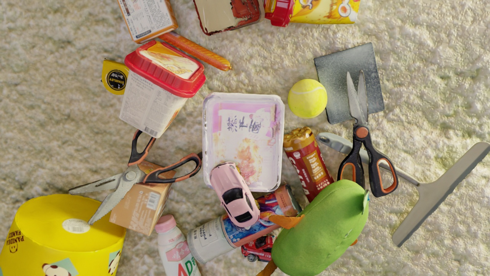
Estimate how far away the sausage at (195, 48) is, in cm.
59.3
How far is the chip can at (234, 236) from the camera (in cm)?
66.1
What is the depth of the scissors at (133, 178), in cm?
59.1
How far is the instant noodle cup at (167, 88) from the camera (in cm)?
58.0
